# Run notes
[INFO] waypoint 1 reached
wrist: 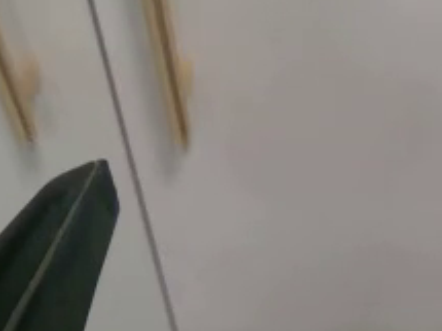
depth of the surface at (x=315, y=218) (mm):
377
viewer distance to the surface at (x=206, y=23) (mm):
306
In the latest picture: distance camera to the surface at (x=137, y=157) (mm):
366
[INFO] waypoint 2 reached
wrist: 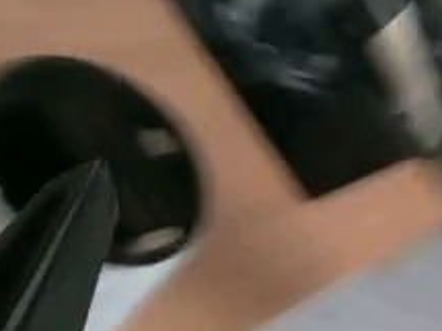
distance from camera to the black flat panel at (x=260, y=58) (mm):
872
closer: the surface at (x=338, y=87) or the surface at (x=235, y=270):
surface at (x=235, y=270)
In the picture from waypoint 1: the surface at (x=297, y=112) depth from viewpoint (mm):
330
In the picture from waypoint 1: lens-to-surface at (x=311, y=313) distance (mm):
437
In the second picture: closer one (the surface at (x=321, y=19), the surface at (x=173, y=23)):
surface at (x=173, y=23)
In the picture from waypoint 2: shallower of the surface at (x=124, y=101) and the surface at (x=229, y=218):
surface at (x=124, y=101)
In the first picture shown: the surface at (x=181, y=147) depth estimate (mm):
350
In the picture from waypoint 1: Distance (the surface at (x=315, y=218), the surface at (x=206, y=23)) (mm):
132
